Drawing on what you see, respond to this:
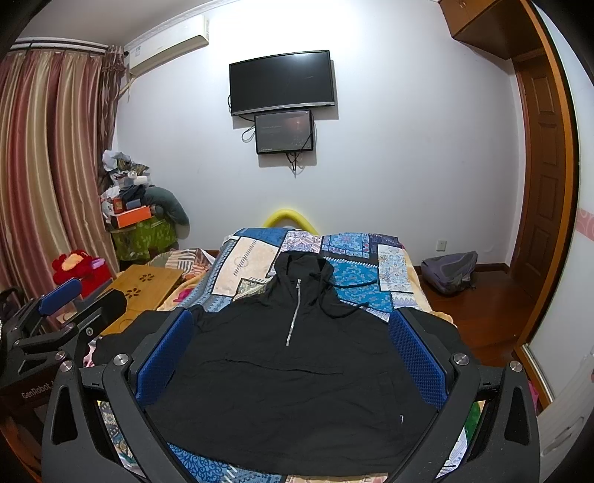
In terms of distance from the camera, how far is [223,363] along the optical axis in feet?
1.324

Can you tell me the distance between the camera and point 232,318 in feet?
1.826

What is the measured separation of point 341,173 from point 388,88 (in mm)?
732

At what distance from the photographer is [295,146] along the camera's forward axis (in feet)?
4.653

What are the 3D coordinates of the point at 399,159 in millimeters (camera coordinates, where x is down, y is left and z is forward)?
(-603, -763, 1390)

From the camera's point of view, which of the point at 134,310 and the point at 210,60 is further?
the point at 210,60

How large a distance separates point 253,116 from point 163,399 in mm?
1658

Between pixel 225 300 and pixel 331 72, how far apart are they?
149.0cm

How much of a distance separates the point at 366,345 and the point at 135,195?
5.712ft

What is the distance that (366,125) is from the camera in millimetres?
1342

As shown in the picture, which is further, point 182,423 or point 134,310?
point 134,310

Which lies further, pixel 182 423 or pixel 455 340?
pixel 455 340

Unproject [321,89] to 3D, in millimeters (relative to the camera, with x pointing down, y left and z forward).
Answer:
(-1029, -208, 1244)

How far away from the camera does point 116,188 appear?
1.507 m

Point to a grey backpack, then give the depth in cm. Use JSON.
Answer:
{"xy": [449, 271], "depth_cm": 131.3}

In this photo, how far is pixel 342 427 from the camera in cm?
24.8

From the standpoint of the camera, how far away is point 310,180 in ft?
5.133

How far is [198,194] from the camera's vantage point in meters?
1.737
